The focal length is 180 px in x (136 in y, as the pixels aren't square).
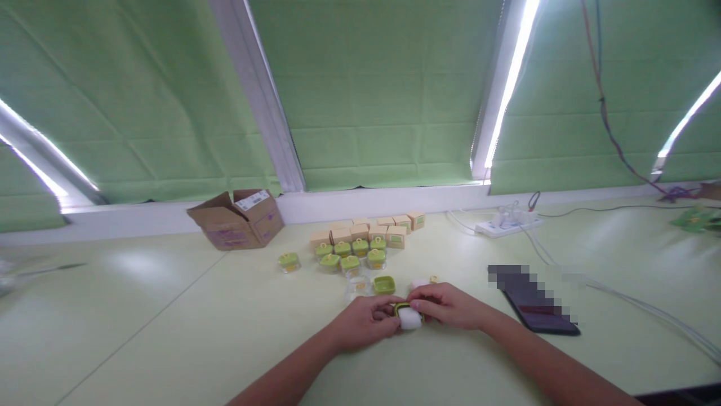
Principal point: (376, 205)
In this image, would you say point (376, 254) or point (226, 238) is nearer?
point (376, 254)

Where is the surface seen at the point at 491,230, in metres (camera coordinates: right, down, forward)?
(0.363, 0.106, 0.578)

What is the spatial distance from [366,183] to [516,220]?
1.797 ft

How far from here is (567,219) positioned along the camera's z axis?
0.650 metres

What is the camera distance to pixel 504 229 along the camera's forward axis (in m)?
0.578

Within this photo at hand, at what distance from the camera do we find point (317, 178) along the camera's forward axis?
0.721 meters

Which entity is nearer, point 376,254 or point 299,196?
point 376,254

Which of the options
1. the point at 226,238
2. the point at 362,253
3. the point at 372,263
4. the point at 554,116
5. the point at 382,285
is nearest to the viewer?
the point at 382,285

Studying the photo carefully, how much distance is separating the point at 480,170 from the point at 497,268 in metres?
0.544

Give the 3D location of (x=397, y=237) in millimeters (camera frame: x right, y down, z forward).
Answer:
(60, 119, 512)

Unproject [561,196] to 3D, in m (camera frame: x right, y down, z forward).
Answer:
(0.748, -0.047, 0.738)

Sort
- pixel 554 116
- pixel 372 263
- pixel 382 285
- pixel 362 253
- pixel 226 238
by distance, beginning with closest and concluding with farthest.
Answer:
pixel 382 285 → pixel 372 263 → pixel 362 253 → pixel 226 238 → pixel 554 116

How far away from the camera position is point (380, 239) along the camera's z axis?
0.508 metres

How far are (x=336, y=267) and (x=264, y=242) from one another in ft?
1.026

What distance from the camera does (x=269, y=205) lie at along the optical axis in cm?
65.6

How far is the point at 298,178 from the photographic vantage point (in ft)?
2.356

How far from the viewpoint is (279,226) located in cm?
68.9

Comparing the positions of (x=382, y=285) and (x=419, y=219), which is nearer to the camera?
(x=382, y=285)

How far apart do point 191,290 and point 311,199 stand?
17.86 inches

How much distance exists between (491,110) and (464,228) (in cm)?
56.0

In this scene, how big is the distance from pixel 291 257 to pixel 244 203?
0.264m

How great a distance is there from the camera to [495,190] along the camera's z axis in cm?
73.2

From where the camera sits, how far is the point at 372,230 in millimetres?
537
